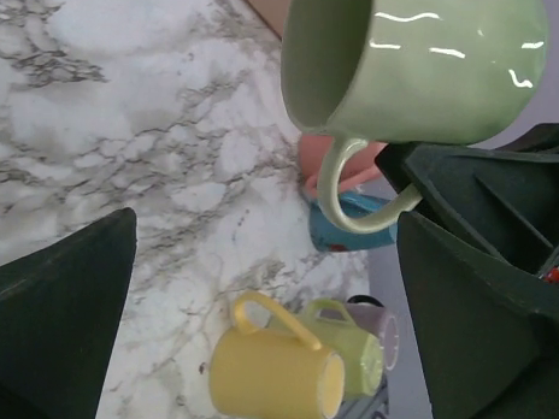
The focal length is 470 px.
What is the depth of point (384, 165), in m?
0.210
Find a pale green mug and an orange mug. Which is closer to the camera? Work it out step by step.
Pale green mug: at (416, 41), depth ≈ 16.5 cm
Orange mug: at (359, 170), depth ≈ 57.2 cm
Comparison: 16.5 < 57.2
Answer: pale green mug
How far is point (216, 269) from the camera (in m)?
0.440
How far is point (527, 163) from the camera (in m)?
0.218
